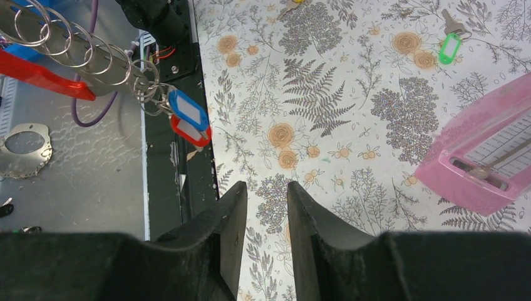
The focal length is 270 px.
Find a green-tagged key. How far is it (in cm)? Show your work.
Location: (450, 44)
Edges: (443, 64), (456, 32)
Size in pixels = √((456 − 443)² + (64 − 32)²) = 35 px
True size ≈ 5.3 cm
Distance = focal length × true size / size in pixels = 270 × 5.3 / 35 = 40.9 cm
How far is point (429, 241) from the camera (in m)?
0.033
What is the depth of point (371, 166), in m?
0.371
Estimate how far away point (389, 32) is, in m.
0.424
